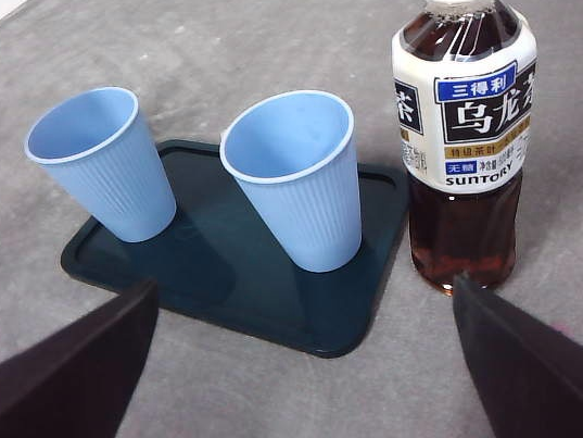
In this shot, the vertical image direction of the bottle seen at (464, 57) with respect to the tray seen at (220, 268) is up.
Relative to the cup seen at (126, 201), the tray seen at (220, 268) is on the right in the image.
With respect to the bottle seen at (464, 57), the cup seen at (126, 201) is positioned to the left in the frame.
The answer for where the tray seen at (220, 268) is vertically in the image relative to the cup seen at (126, 201) is down.
